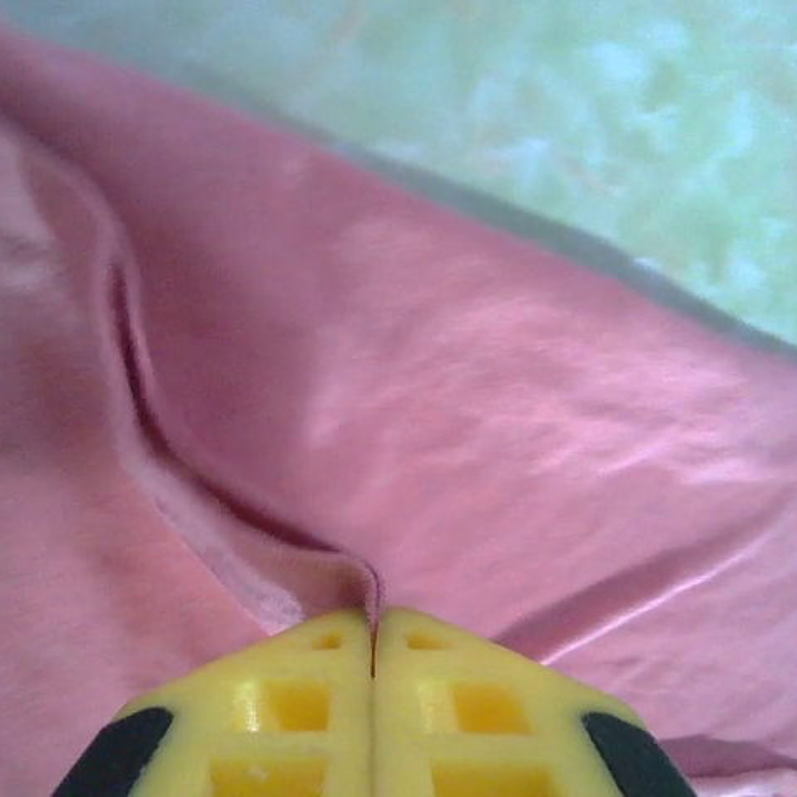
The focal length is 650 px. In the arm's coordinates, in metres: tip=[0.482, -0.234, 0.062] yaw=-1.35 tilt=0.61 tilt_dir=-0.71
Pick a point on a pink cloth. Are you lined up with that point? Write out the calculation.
Pink cloth: pixel (171, 372)
Spot straight below the gripper: (274, 516)
Gap right in the picture ~ -0.019 m
Gap up in the picture ~ 0.030 m
Picture right, in the arm's axes = (cos(yaw), sin(yaw)) = (cos(-1.35), sin(-1.35)) = (0.219, -0.976)
Picture up, in the arm's axes = (-sin(yaw), cos(yaw)) = (0.976, 0.219)
Move = gap right * picture right + gap up * picture up = -0.019 * (0.219, -0.976) + 0.030 * (0.976, 0.219) = (0.025, 0.025) m
Goal = tip + move = (0.482, -0.234) + (0.025, 0.025) = (0.507, -0.209) m
Distance to move = sqrt(0.025**2 + 0.025**2) = 0.035 m
Lined up (within 0.02 m)? 0.035 >= 0.02, so no
